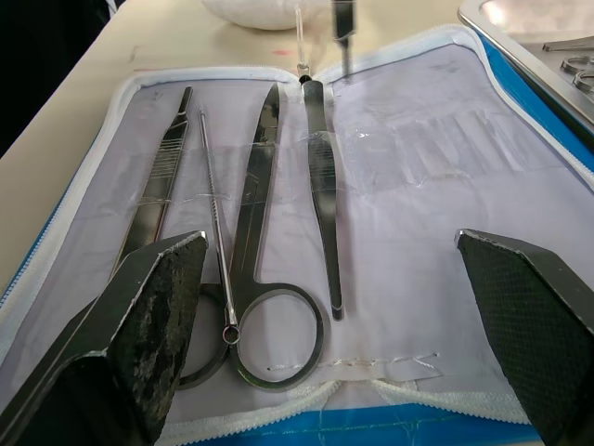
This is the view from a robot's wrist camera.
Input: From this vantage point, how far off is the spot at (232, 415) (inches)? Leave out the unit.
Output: 3.1
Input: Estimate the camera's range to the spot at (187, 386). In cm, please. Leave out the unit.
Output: 8.2
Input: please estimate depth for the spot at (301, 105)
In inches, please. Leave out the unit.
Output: 6.2
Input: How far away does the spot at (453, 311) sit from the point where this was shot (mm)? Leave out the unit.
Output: 89
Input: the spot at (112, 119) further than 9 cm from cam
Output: Yes
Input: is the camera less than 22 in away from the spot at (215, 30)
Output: Yes
